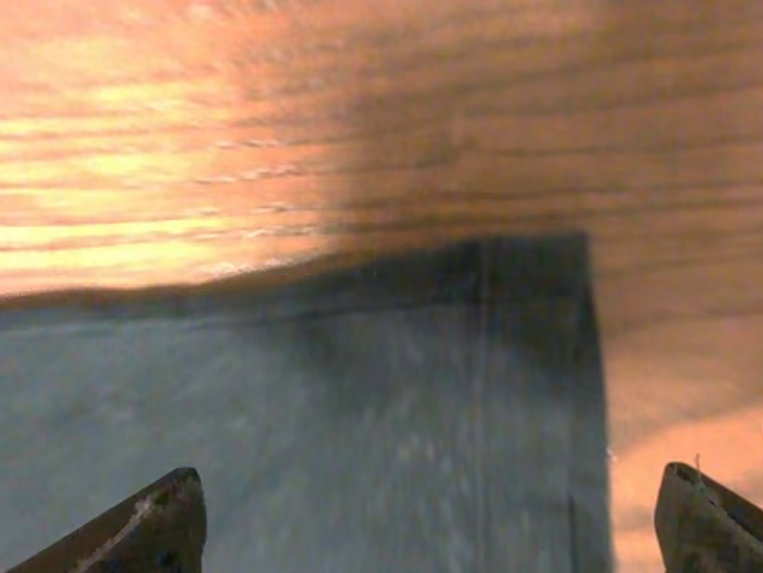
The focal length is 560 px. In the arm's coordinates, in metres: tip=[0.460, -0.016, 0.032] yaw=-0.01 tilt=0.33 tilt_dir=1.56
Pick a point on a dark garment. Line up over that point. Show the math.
Dark garment: at (372, 396)
Going straight down, the gripper lands at: (426, 432)
Offset right in the picture: about -0.013 m
Offset up in the picture: about 0.009 m
Picture right, in the arm's axes = (cos(yaw), sin(yaw)) = (cos(-0.01), sin(-0.01)) = (1.000, -0.010)
Picture up, in the arm's axes = (-sin(yaw), cos(yaw)) = (0.010, 1.000)
Move = offset right * picture right + offset up * picture up = -0.013 * (1.000, -0.010) + 0.009 * (0.010, 1.000) = (-0.013, 0.009) m
Goal = tip + move = (0.460, -0.016) + (-0.013, 0.009) = (0.447, -0.007) m
Distance to move = sqrt((-0.013)^2 + 0.009^2) = 0.016 m
Already lined up (within 0.02 m)? 0.016 < 0.02, so yes
